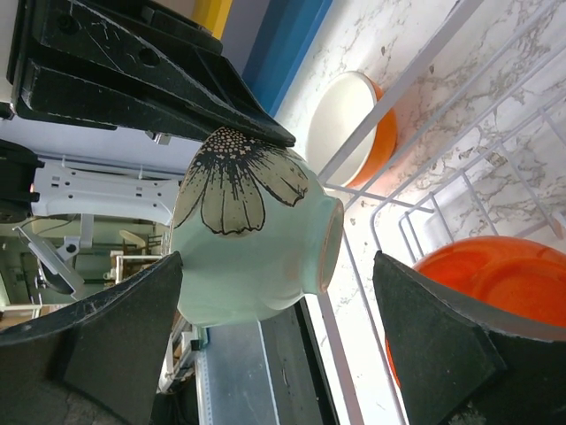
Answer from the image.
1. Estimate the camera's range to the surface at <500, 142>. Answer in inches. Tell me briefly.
The surface at <500, 142> sits 9.0 in from the camera.
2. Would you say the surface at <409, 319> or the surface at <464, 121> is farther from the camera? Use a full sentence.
For the surface at <409, 319> versus the surface at <464, 121>, the deeper object is the surface at <464, 121>.
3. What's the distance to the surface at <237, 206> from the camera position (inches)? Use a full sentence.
By my estimate, the surface at <237, 206> is 6.0 in from the camera.
